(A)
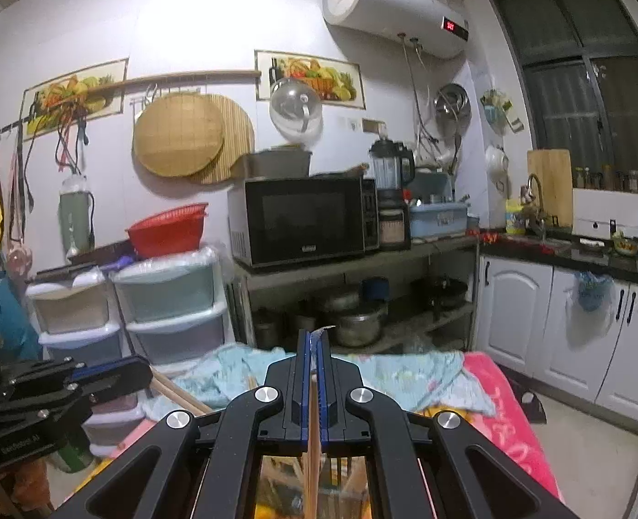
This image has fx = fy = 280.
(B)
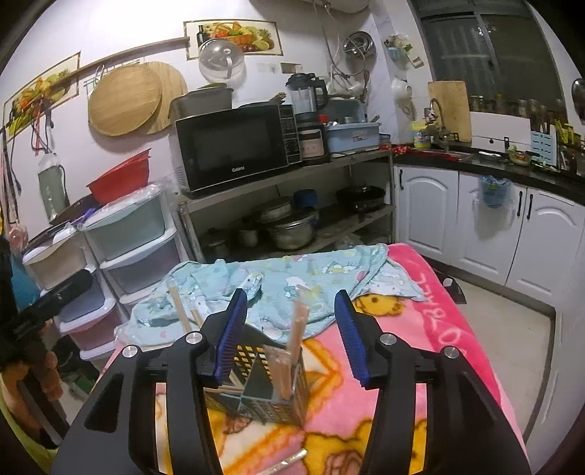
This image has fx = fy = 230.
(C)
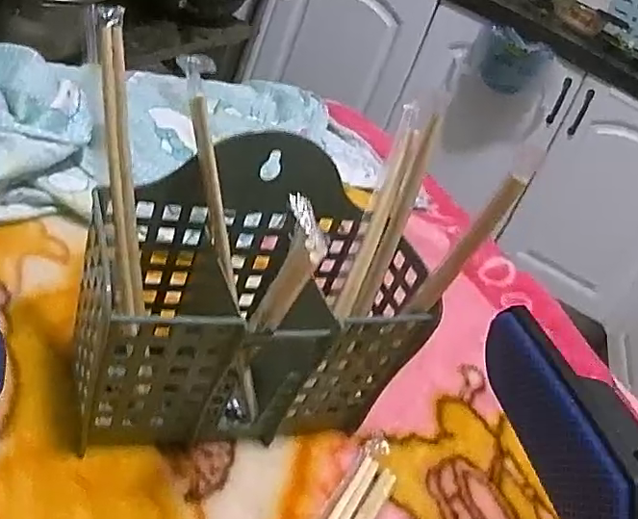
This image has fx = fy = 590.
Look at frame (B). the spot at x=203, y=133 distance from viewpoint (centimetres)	65.1
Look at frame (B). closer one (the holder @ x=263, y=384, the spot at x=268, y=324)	holder @ x=263, y=384
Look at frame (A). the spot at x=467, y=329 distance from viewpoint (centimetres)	140.5
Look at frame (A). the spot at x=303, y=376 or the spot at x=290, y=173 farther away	spot at x=290, y=173
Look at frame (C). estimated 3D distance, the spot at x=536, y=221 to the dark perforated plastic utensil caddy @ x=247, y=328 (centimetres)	141.2
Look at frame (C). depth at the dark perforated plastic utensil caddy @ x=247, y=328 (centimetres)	26.1
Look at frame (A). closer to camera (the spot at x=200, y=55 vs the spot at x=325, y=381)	spot at x=325, y=381
